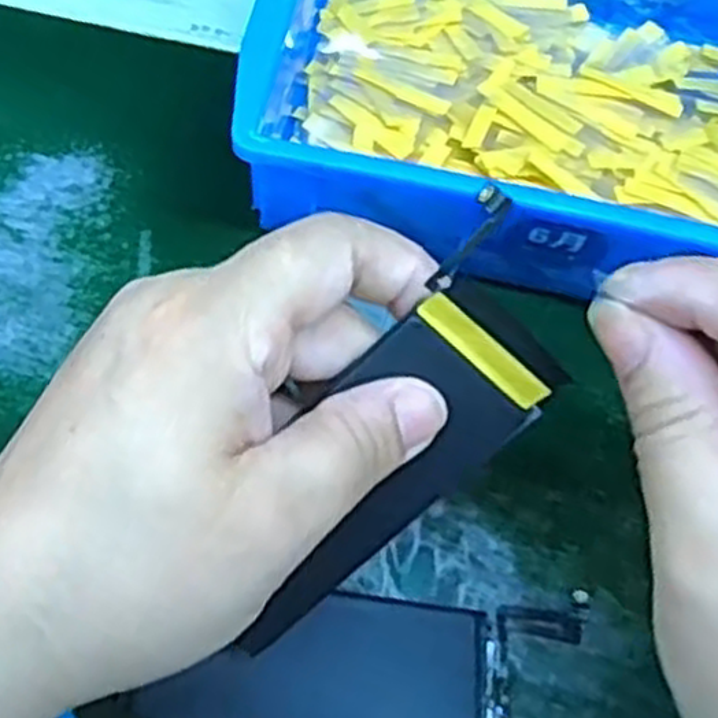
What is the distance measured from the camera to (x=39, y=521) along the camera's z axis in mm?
173

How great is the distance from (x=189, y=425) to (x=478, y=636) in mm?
137

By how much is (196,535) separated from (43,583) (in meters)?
0.029

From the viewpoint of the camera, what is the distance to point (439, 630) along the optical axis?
280 mm

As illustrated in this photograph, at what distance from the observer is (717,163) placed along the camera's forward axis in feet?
1.077

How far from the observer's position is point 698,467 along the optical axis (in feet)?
0.623

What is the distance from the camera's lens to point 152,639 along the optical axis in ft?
0.577

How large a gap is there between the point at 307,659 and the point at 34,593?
0.391ft

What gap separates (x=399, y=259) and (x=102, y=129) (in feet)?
0.568

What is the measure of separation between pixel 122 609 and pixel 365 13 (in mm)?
242

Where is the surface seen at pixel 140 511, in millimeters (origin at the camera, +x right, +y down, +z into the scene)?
(-39, 26, 171)

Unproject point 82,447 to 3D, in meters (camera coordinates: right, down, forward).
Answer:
(-0.051, 0.016, 0.175)

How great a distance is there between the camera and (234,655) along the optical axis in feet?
0.894

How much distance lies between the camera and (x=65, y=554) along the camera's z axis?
0.561 feet

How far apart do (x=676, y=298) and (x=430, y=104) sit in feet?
0.498

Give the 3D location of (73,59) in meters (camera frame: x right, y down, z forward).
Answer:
(-0.110, -0.115, 0.337)

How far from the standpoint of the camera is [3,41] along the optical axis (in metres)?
0.337

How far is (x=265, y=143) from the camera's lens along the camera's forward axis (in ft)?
0.866
